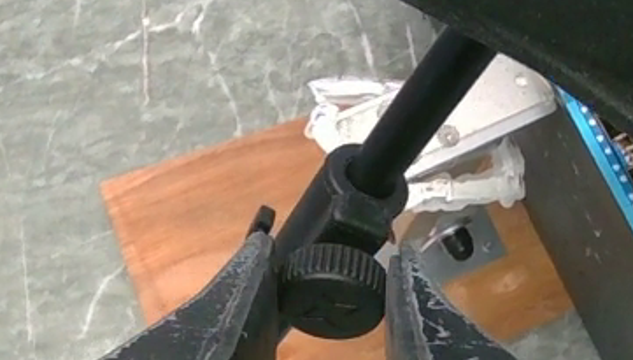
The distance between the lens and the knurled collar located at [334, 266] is 13.8 cm.
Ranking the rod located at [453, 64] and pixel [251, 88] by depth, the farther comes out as pixel [251, 88].
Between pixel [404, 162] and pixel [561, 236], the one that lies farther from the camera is pixel [561, 236].
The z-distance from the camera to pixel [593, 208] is 36.8 cm.
